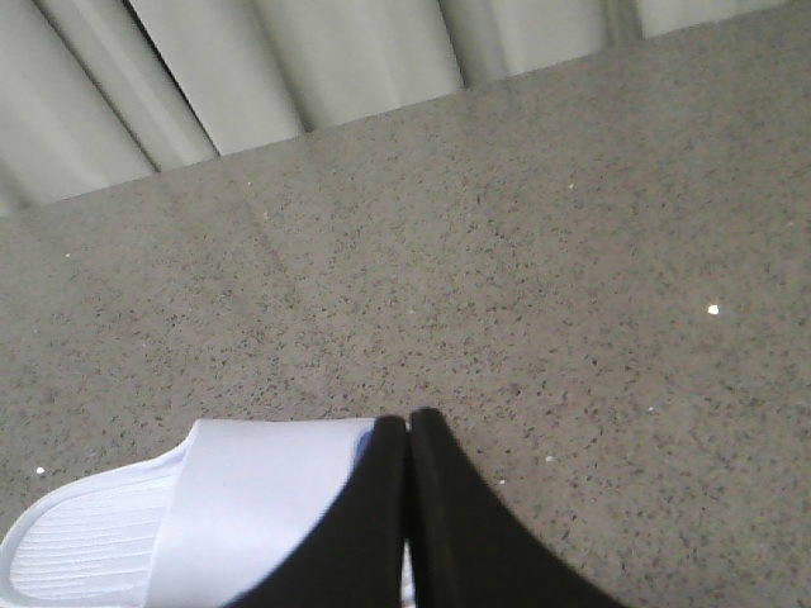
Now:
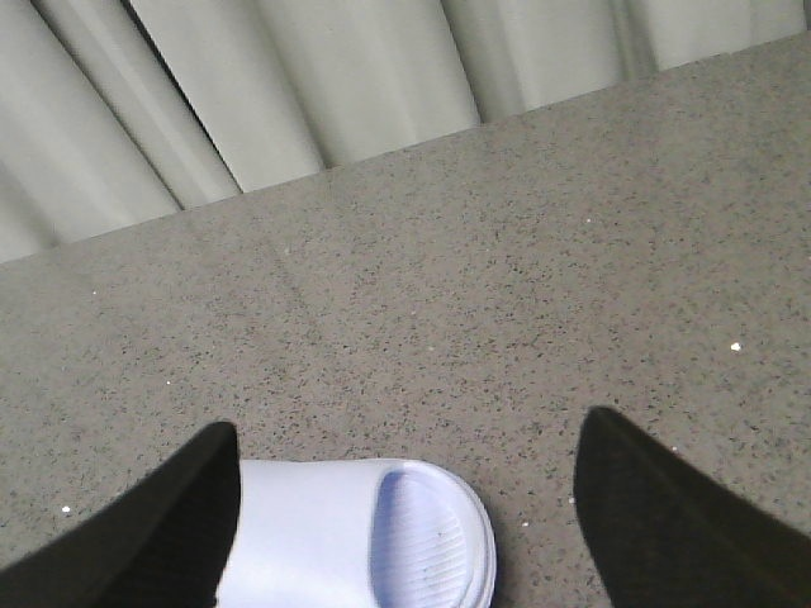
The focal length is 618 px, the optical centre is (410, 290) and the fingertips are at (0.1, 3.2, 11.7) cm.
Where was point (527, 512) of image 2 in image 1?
[504, 470]
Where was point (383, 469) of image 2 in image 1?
[361, 428]
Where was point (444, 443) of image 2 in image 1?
[422, 404]
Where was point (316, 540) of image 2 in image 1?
[292, 497]
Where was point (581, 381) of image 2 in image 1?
[559, 344]
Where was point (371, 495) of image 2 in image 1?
[349, 454]
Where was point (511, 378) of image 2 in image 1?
[490, 340]
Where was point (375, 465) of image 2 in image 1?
[353, 425]
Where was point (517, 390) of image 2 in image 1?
[496, 352]
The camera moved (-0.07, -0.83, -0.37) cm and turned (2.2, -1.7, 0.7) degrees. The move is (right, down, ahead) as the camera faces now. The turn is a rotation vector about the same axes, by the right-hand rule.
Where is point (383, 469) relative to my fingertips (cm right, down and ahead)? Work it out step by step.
Same point in image 1: (361, 428)
Lens distortion: small, but the shift is too small to rely on once the turn is undone
Estimated depth: about 29.4 cm
Right of the camera = (x - centre x) * depth / focal length = (383 - 410) * 29.4 / 618 = -1.3 cm
Down from the camera = (y - centre y) * depth / focal length = (469 - 290) * 29.4 / 618 = 8.5 cm
From the fingertips = (right, down, depth) - fingertips = (-1.3, 8.5, 29.4) - (0.1, 3.2, 11.7) = (-1.4, 5.3, 17.7) cm
Is that point where the fingertips would close? no
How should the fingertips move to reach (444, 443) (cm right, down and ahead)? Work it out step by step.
Same point in image 1: (422, 404)
Lens distortion: small
Corrected for the turn = (422, 404) rotated by (-2.2, 1.7, -0.7) degrees = (442, 429)
Shift in y = 429 - 443 = -14 px
Pixels from centre = 429 - 290 = 139 px
Depth = (focal length * move down - pixels from centre * move ahead) / shift = (618 * (-0.83) - 139 * (-0.37)) / (-14) = (-512.94 - (-51.43)) / (-14) = -461.51 / (-14) = 33.0 cm
Right of the camera = (x - centre x) * depth / focal length = (444 - 410) * 33.0 / 618 = 1.8 cm
Down from the camera = (y - centre y) * depth / focal length = (443 - 290) * 33.0 / 618 = 8.2 cm
From the fingertips = (right, down, depth) - fingertips = (1.8, 8.2, 33.0) - (0.1, 3.2, 11.7) = (1.7, 5.0, 21.3) cm
Is that point where the fingertips would close? no
